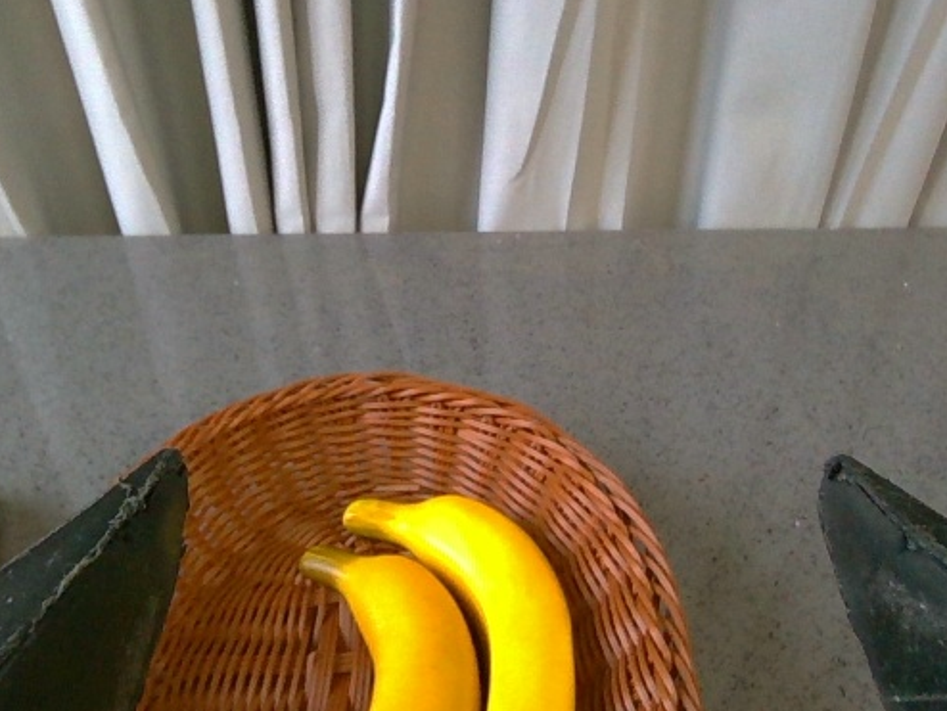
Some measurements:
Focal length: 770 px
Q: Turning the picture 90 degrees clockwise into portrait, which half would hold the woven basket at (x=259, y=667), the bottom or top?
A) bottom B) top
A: B)
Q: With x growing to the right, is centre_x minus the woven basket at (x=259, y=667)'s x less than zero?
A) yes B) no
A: B)
